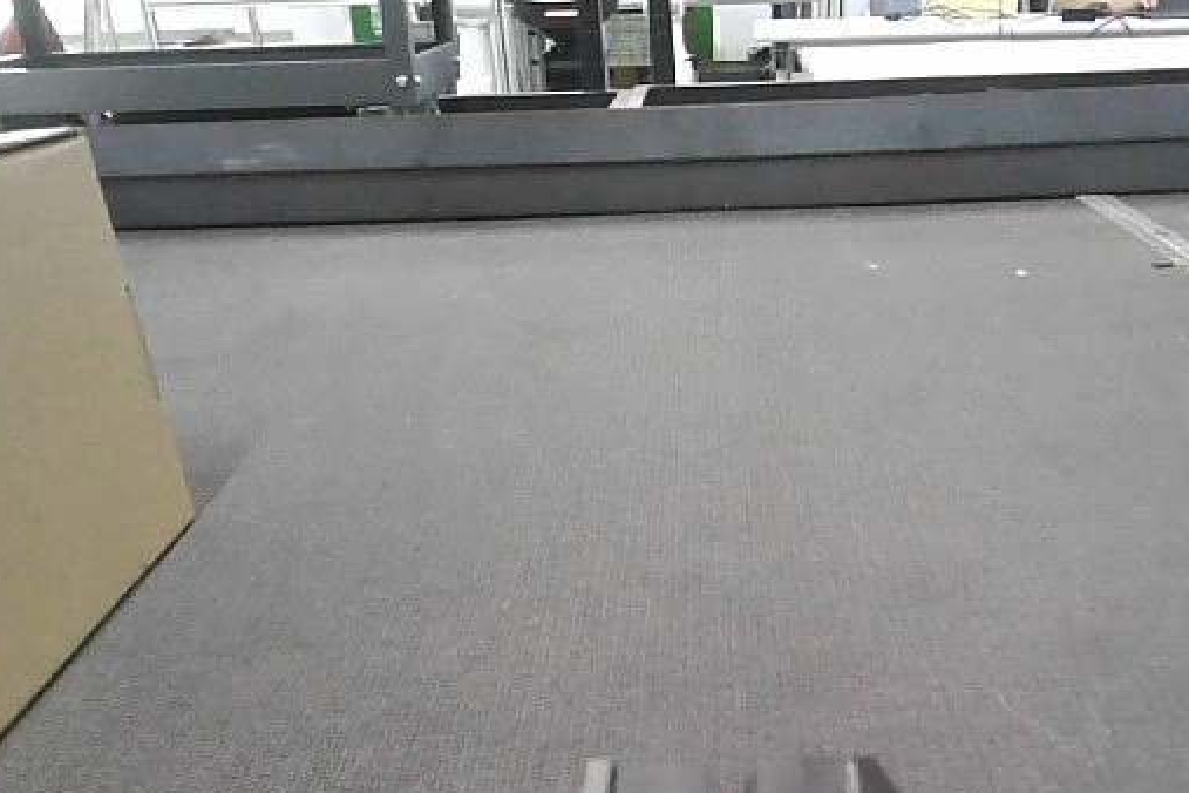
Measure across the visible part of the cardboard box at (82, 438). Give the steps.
True span ~ 17.9 cm
Edges: (82, 134), (82, 646)
Apparent span = 646 - 134 = 512 px
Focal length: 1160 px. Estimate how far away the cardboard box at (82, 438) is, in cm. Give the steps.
Distance from the camera = focal length * true span / apparent span = 1160 * 17.9 / 512 = 40.6 cm
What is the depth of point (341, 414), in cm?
59.1
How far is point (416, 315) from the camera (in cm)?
73.8
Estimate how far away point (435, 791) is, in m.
0.33
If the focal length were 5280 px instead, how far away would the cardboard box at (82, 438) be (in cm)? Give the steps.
Distance from the camera = focal length * true span / apparent span = 5280 * 17.9 / 512 = 184.6 cm
